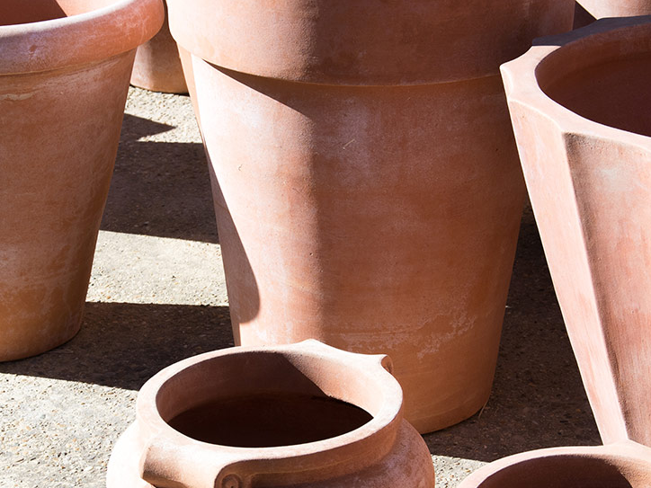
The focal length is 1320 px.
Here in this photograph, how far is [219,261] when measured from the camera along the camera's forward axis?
377 cm

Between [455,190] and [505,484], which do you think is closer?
[505,484]

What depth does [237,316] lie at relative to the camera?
3.06 metres

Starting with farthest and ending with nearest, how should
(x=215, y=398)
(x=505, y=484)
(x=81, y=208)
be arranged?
(x=81, y=208) > (x=215, y=398) > (x=505, y=484)

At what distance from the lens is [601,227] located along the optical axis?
6.90 feet

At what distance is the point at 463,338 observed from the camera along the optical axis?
9.59 ft

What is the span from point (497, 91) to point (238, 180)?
0.58m

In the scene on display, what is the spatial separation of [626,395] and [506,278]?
0.71 metres

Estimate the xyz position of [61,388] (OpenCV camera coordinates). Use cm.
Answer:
(-63, 34, 313)

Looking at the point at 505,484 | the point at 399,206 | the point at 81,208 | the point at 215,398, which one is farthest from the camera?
the point at 81,208

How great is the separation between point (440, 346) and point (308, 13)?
821 millimetres

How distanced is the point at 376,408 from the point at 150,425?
0.38 metres

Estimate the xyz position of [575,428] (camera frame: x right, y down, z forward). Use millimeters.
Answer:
(562, 414, 2964)

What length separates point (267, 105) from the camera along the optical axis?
2.66 m

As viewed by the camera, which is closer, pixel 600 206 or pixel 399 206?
pixel 600 206

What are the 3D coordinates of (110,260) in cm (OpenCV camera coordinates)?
(-63, 5, 382)

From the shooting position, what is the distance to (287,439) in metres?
2.30

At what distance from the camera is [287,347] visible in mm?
2272

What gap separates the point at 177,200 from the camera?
4.20 m

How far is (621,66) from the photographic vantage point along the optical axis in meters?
2.58

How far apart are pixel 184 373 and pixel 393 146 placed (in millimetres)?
705

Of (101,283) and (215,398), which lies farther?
(101,283)

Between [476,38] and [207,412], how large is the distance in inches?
35.6
